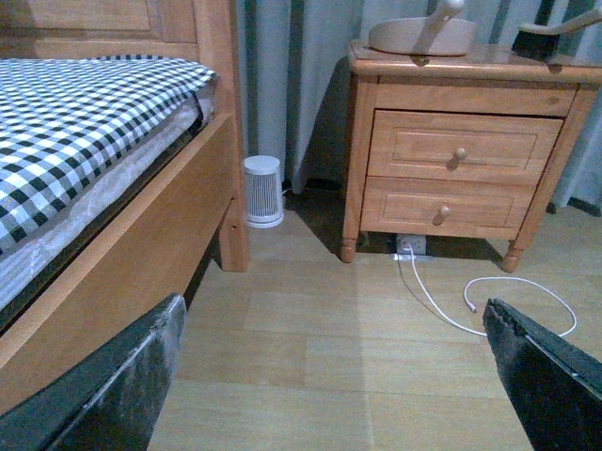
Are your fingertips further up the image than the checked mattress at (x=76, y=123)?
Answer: No.
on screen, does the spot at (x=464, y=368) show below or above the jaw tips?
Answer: Below.
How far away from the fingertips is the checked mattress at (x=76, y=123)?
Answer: Approx. 0.370 metres.
